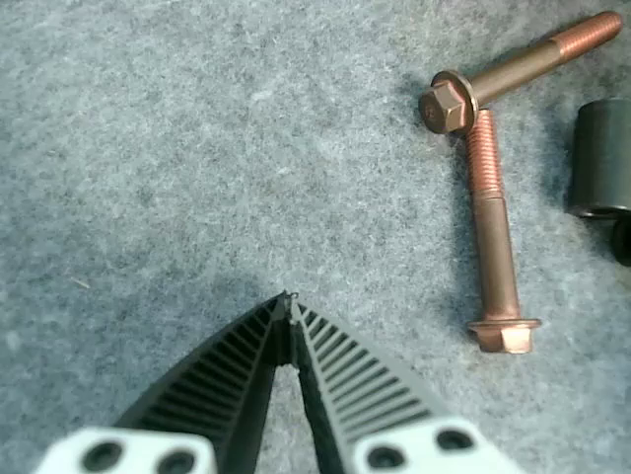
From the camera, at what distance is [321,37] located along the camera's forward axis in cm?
14.7

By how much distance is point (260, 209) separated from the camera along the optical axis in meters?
0.139

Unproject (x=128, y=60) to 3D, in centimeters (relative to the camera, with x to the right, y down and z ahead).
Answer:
(-6.0, -5.7, 14.4)

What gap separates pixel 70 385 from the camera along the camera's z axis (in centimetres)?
13.1

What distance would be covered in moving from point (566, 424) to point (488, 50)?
0.120 meters

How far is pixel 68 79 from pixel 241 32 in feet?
0.188

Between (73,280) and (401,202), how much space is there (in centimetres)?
10.3

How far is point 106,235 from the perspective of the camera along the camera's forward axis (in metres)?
0.137

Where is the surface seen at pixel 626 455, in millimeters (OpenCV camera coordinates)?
(94, 66, 133)

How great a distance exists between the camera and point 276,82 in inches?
5.68

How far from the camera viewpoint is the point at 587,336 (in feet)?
0.450

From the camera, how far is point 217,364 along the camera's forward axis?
0.097m

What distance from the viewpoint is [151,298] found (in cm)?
13.4

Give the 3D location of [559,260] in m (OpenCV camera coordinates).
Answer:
(0.076, 0.007, 0.140)

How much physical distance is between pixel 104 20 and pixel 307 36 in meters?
0.067

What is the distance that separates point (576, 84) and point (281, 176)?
0.335ft

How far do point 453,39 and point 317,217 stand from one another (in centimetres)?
7.5

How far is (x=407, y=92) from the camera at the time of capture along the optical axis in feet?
0.476
